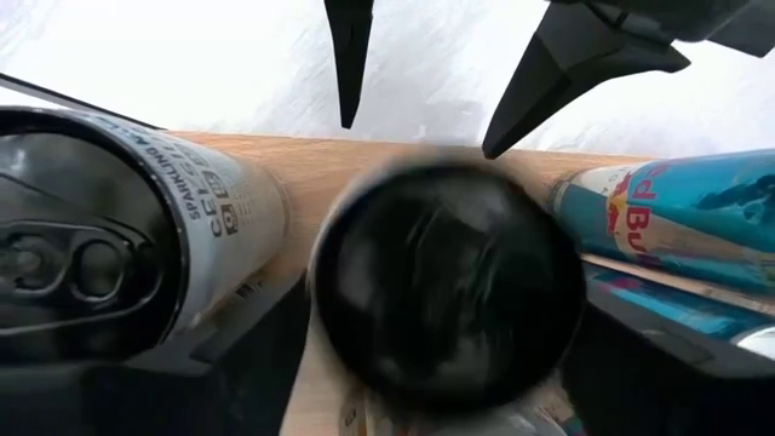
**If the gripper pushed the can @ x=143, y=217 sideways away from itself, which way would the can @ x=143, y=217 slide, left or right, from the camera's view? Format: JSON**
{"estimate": "left"}

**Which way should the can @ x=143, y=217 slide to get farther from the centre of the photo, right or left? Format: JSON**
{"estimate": "left"}

